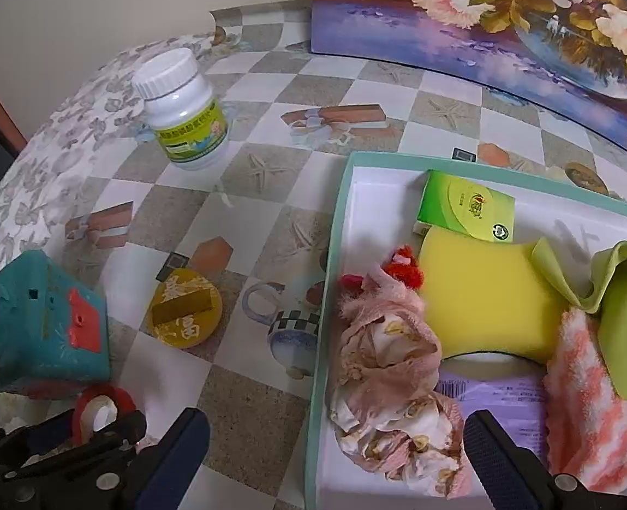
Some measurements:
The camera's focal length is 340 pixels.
<question>Can you tell if the point at [539, 220] is closer to the camera than the point at [217, 89]?</question>
<answer>Yes.</answer>
<question>Can you tell if the point at [491, 197] is closer to the camera than the point at [376, 305]?</question>
<answer>No.</answer>
<question>Can you tell if the point at [557, 329] is closer to the camera than the point at [202, 167]?</question>
<answer>Yes.</answer>
